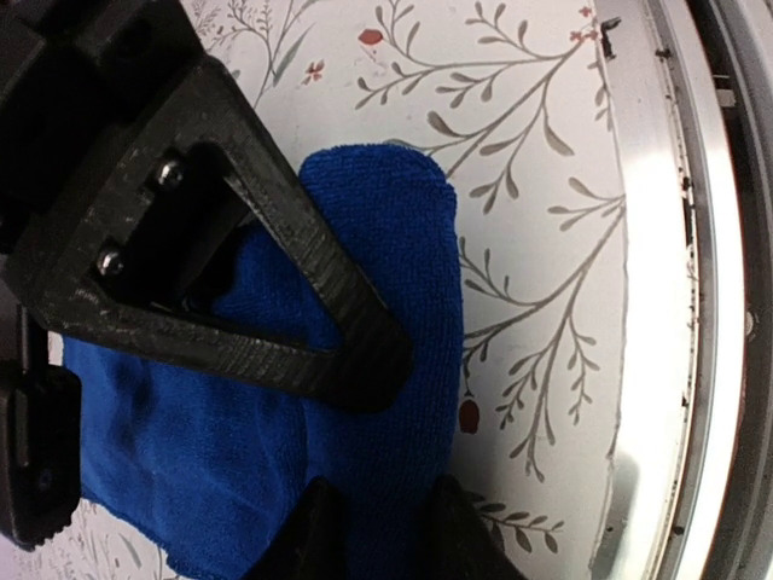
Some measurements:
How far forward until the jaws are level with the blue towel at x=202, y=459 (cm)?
Roughly 2 centimeters.
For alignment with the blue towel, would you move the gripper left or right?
Left.
